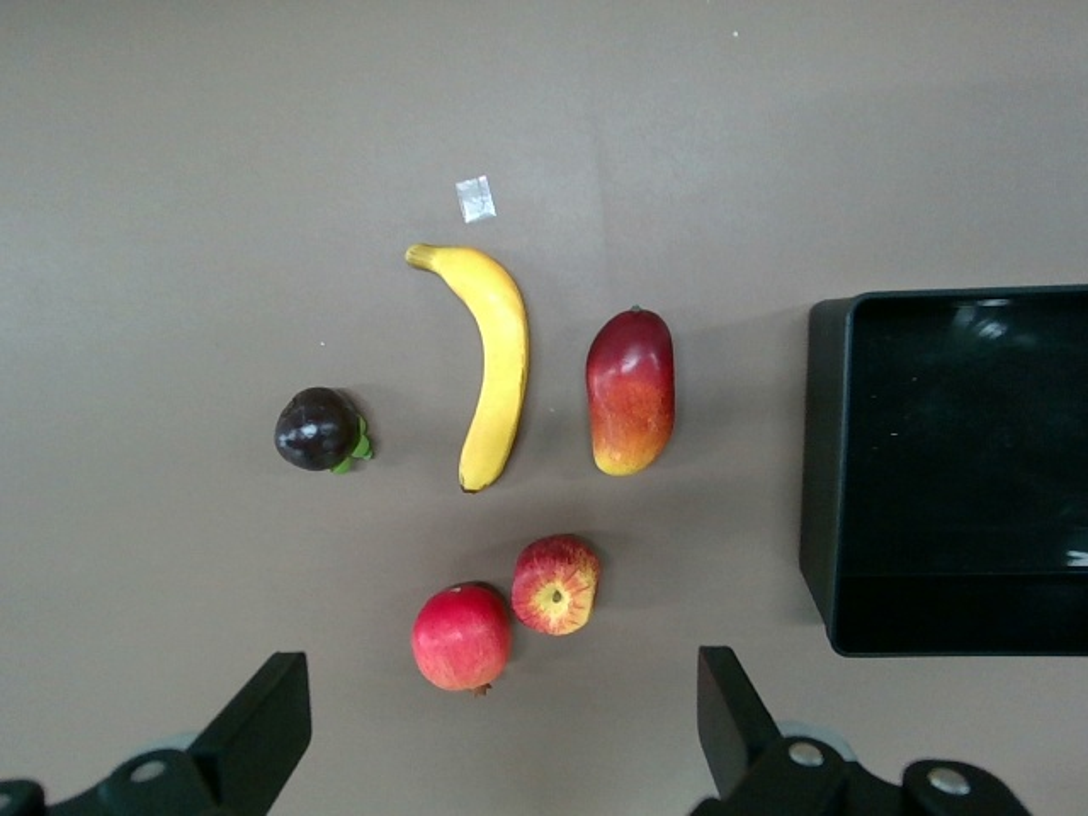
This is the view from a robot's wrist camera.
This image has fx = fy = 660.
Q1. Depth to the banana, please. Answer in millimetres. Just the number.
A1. 474

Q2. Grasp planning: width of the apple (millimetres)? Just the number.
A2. 59

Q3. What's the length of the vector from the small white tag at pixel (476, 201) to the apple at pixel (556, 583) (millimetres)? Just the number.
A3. 286

